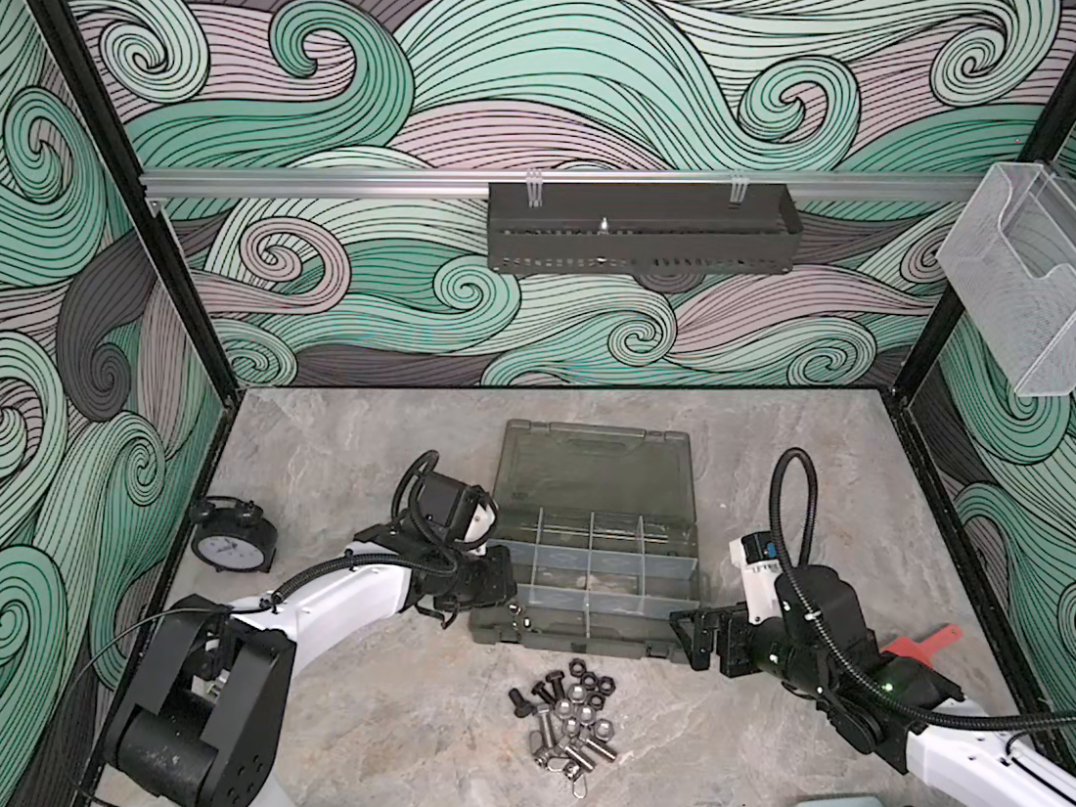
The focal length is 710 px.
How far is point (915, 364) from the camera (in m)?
1.214
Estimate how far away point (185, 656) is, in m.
0.471
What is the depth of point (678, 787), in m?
0.824
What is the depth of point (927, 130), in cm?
93.1
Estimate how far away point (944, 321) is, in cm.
114.3
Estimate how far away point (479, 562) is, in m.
0.815
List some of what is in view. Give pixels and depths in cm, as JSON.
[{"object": "black alarm clock", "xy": [233, 535], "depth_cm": 94.6}]
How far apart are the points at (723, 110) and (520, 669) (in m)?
0.765
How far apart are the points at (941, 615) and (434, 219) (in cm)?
89.6
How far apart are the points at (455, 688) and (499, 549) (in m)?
0.210
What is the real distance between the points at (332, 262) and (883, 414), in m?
0.938
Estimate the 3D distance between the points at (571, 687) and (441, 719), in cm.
16.5
